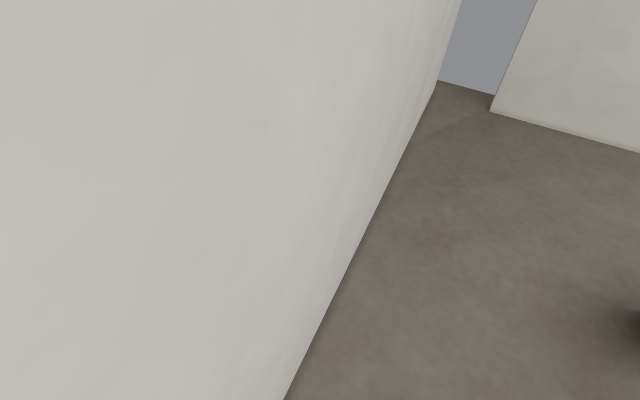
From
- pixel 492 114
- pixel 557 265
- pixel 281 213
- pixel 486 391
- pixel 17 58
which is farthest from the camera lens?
pixel 492 114

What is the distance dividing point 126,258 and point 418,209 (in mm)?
1939

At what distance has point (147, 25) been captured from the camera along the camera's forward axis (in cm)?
26.5

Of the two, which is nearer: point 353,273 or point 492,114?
point 353,273

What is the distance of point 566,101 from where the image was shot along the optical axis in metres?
2.725

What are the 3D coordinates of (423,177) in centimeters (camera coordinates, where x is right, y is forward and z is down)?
(61.8, 234.0, -13.4)

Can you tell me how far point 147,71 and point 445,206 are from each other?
2.066 metres

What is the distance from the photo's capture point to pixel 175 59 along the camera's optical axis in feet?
0.988

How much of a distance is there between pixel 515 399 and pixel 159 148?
1614mm

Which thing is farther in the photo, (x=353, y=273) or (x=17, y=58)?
(x=353, y=273)

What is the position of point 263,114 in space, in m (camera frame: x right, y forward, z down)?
(-0.068, 0.473, -0.103)

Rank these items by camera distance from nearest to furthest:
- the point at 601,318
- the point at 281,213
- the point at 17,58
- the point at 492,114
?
the point at 17,58, the point at 281,213, the point at 601,318, the point at 492,114

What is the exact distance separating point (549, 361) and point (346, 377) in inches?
32.56

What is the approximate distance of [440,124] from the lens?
2788 mm

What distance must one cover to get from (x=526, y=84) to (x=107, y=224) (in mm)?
3065

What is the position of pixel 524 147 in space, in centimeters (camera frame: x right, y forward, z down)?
(139.3, 266.6, -35.7)

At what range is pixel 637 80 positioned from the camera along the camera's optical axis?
2484mm

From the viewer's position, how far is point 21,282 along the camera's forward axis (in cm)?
24.3

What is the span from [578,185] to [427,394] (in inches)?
68.63

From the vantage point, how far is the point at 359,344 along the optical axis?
154.9cm

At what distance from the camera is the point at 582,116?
274.3 cm

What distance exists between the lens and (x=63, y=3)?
208mm

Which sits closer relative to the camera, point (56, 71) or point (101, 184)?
point (56, 71)
